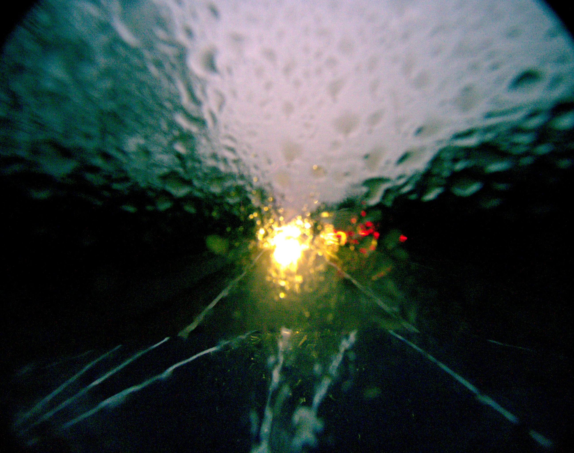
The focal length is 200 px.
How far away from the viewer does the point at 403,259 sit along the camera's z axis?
10.4 metres

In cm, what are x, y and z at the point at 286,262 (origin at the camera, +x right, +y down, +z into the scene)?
(-9, 158, 953)

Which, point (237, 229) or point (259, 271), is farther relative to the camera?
point (237, 229)

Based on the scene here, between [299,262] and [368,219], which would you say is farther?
[368,219]

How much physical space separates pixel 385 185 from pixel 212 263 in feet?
114

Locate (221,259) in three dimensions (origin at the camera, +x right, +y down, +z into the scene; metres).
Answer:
(-4.03, 1.86, 12.16)

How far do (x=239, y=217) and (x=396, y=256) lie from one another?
33862 mm

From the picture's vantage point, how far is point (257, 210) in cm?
5592

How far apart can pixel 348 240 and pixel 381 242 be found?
1.68 m

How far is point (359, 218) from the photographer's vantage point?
1012 centimetres

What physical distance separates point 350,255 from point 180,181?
33515mm

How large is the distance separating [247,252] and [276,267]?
21.9 ft

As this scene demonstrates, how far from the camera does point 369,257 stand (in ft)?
32.6

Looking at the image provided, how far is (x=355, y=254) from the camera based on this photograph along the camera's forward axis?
32.7 feet

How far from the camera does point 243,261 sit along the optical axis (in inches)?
412

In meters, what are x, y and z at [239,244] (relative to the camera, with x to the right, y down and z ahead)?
(-5.00, 1.68, 20.86)

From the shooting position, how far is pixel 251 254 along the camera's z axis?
525 inches

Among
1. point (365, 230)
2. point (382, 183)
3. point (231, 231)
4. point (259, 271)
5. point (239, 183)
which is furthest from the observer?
point (239, 183)

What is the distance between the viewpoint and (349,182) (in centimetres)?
4246

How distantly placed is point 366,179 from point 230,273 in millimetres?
40744

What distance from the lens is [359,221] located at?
1003 centimetres

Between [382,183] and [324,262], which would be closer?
[324,262]

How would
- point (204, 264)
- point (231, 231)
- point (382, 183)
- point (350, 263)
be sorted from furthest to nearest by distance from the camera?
point (382, 183) → point (231, 231) → point (204, 264) → point (350, 263)
